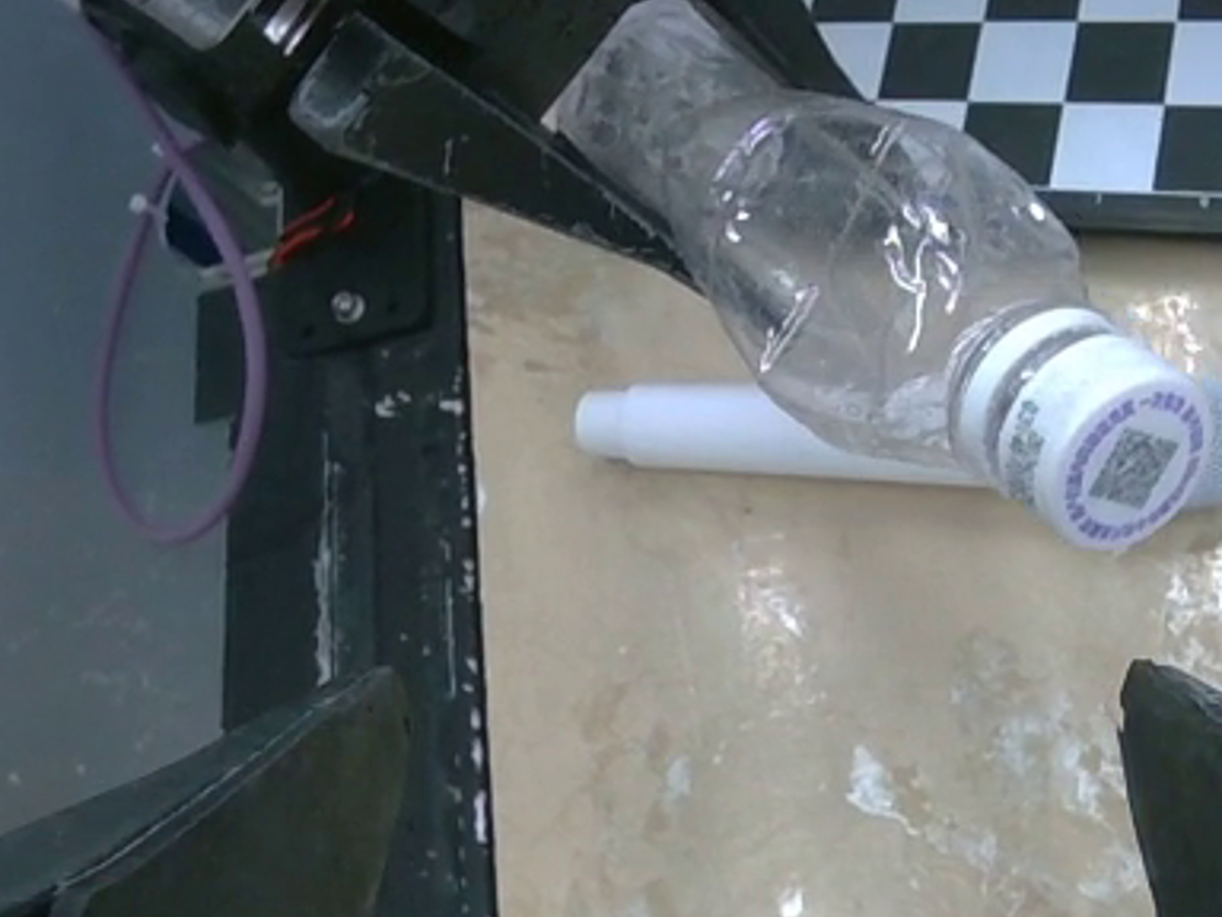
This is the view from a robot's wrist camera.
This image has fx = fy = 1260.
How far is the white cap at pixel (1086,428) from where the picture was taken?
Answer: 17.0 cm
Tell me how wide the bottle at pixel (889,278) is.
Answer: 5.5 cm
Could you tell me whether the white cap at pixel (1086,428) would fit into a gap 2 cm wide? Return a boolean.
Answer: False
